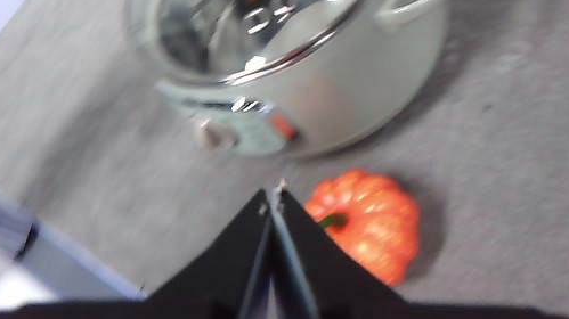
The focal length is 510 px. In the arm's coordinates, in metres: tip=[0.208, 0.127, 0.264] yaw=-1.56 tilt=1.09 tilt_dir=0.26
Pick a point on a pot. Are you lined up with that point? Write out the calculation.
Pot: at (287, 10)
Going straight down, the gripper lands: below the image
Error right in the image: about -0.077 m
Error up in the image: about 0.321 m
Image right, in the arm's axes = (cos(yaw), sin(yaw)) = (cos(-1.56), sin(-1.56)) = (0.011, -1.000)
Image up, in the arm's axes = (-sin(yaw), cos(yaw)) = (1.000, 0.011)
Move = error right * image right + error up * image up = -0.077 * (0.011, -1.000) + 0.321 * (1.000, 0.011) = (0.320, 0.081) m
New position = tip + move = (0.208, 0.127) + (0.320, 0.081) = (0.528, 0.208) m
Distance to move = sqrt(0.320^2 + 0.081^2) = 0.330 m
Lined up (within 0.02 m)? 0.330 >= 0.02, so no
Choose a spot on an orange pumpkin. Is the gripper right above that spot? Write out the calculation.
Orange pumpkin: at (363, 207)
Going straight down, the gripper lands: below the image
Error right in the image: about -0.022 m
Error up in the image: about 0.092 m
Image right, in the arm's axes = (cos(yaw), sin(yaw)) = (cos(-1.56), sin(-1.56)) = (0.011, -1.000)
Image up, in the arm's axes = (-sin(yaw), cos(yaw)) = (1.000, 0.011)
Move = error right * image right + error up * image up = -0.022 * (0.011, -1.000) + 0.092 * (1.000, 0.011) = (0.092, 0.023) m
New position = tip + move = (0.208, 0.127) + (0.092, 0.023) = (0.300, 0.150) m
Distance to move = sqrt(0.092^2 + 0.023^2) = 0.095 m
Lined up (within 0.02 m)? 0.095 >= 0.02, so no
